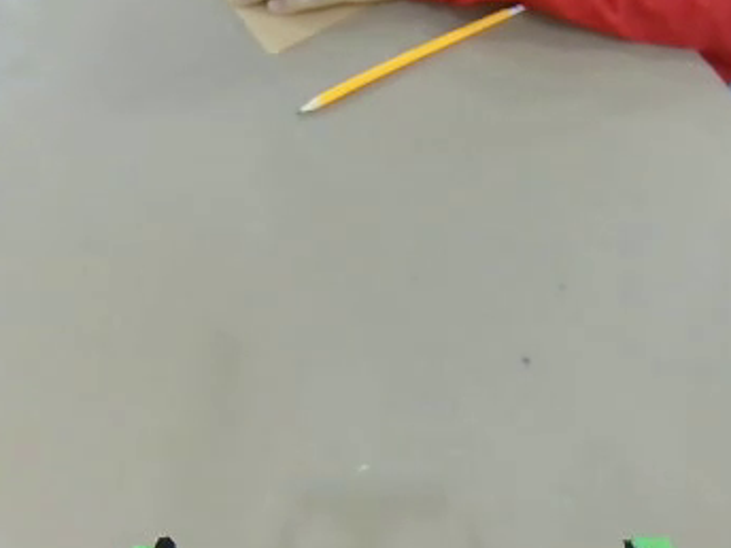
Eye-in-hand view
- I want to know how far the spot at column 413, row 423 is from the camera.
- 42.4 centimeters
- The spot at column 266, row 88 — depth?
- 49.5 centimeters
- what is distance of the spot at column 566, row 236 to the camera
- 46.4 centimeters
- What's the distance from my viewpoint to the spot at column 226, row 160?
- 47.6 centimeters
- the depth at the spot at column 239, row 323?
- 44.2 centimeters
